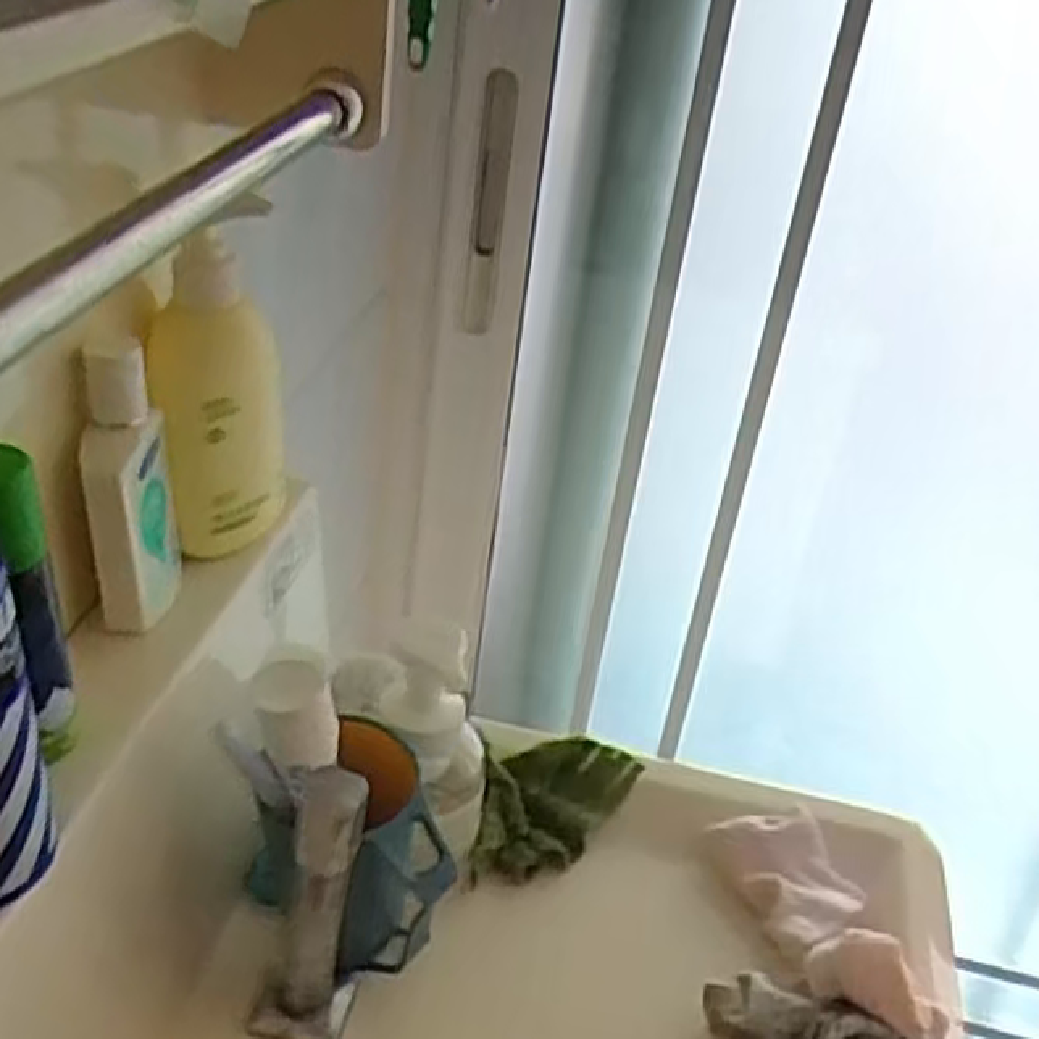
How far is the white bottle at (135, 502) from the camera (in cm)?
50.6
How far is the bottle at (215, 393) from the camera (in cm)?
55.2
